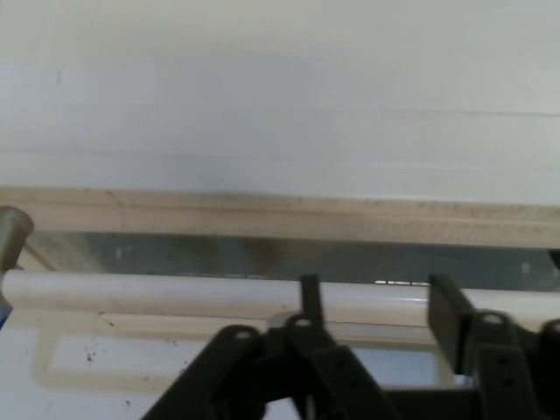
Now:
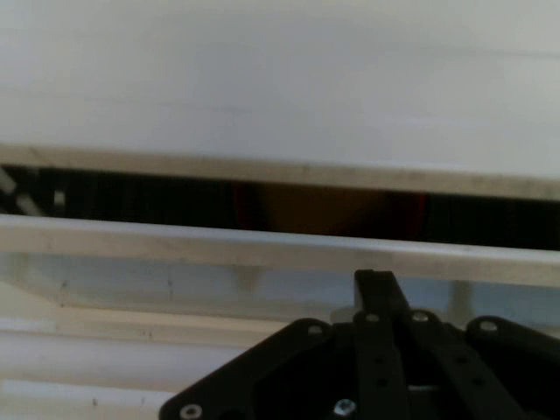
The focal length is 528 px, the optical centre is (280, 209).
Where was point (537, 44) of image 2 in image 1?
[466, 106]
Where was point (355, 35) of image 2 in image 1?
[334, 103]
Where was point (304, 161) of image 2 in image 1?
[300, 195]
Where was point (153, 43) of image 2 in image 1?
[189, 113]
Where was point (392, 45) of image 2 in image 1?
[361, 109]
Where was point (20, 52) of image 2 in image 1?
[95, 122]
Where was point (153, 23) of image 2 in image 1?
[189, 98]
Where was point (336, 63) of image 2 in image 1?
[321, 124]
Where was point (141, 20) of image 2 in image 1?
[180, 96]
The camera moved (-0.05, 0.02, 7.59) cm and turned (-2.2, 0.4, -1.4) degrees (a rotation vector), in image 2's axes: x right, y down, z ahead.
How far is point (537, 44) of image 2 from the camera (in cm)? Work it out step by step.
Match in image 1: (466, 106)
Lens distortion: small
Corrected for the turn = (466, 106) rotated by (2.2, -0.4, 1.4) degrees = (466, 90)
Parallax in x = 466 - 537 = -71 px
Pixels from centre = 466 - 280 = 186 px
Depth = (focal length · move right - pixels from centre · move ahead) / parallax = (528 · (-0.05) - 186 · 7.59) / (-71) = (-26.4 - 1411.74) / (-71) = -1438.14 / (-71) = 20.3 cm
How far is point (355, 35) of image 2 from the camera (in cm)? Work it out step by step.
Match in image 1: (334, 103)
Lens distortion: small
Corrected for the turn = (334, 103) rotated by (2.2, -0.4, 1.4) degrees = (334, 83)
Parallax in y = 83 - 35 = 48 px
Pixels from centre = 83 - 209 = -126 px
Depth = (focal length · move down - pixels from centre · move ahead) / parallax = (528 · 0.02 - (-126) · 7.59) / 48 = (10.56 - (-956.34)) / 48 = 966.9 / 48 = 20.1 cm
